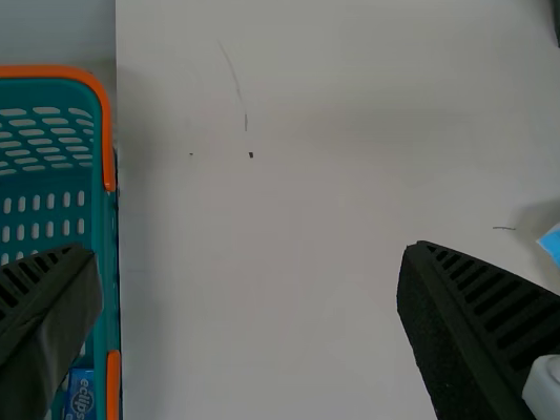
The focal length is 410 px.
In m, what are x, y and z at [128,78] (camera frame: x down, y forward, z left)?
(-0.135, 0.420, 0.155)

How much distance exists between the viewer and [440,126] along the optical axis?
423 millimetres

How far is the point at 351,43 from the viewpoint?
44.5cm

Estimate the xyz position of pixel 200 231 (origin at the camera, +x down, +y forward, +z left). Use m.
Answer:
(0.020, 0.380, 0.074)

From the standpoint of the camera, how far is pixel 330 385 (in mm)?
348

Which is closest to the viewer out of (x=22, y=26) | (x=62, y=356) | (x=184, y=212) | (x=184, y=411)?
(x=62, y=356)

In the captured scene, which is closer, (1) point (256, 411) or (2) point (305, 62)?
(1) point (256, 411)

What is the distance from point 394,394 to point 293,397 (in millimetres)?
87

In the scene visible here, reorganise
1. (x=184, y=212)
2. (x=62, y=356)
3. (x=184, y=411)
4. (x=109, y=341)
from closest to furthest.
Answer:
(x=62, y=356)
(x=109, y=341)
(x=184, y=411)
(x=184, y=212)

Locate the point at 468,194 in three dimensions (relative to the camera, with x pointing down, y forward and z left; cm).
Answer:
(-1.5, 40.4, -18.5)

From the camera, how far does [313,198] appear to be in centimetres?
39.4

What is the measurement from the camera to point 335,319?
363 mm

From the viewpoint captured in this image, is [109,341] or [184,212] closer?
[109,341]

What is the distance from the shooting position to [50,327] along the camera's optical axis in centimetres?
8.7

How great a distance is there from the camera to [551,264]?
1.277 feet

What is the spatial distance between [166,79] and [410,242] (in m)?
0.293

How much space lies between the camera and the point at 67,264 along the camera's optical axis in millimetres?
102

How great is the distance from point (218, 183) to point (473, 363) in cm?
33.8

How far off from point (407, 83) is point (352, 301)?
237mm

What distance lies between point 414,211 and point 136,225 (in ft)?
0.866

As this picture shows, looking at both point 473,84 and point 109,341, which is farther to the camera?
point 473,84

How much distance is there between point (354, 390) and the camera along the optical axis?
34.8 centimetres

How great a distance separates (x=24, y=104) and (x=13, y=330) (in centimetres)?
39.3
